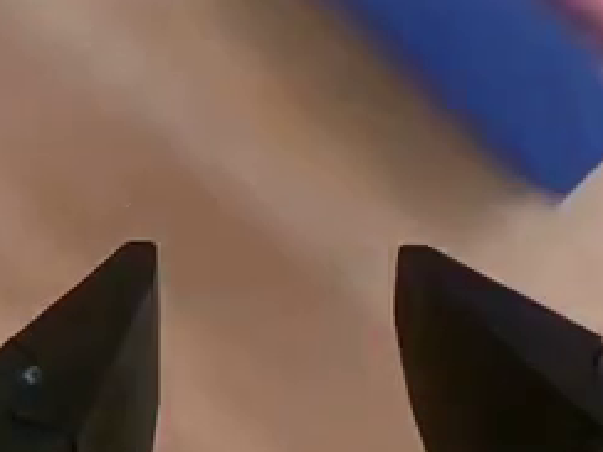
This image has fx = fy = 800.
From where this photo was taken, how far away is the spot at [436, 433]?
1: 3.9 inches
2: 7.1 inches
1: 3.9 inches
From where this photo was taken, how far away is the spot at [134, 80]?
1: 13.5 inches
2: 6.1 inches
2: 6.1 inches
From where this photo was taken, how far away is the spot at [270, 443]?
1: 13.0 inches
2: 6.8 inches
2: 6.8 inches
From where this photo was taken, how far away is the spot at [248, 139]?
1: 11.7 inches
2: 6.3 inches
2: 6.3 inches
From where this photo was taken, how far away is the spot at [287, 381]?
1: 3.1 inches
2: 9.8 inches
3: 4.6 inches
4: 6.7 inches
4: 6.7 inches
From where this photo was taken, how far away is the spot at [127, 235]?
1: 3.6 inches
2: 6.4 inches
2: 6.4 inches
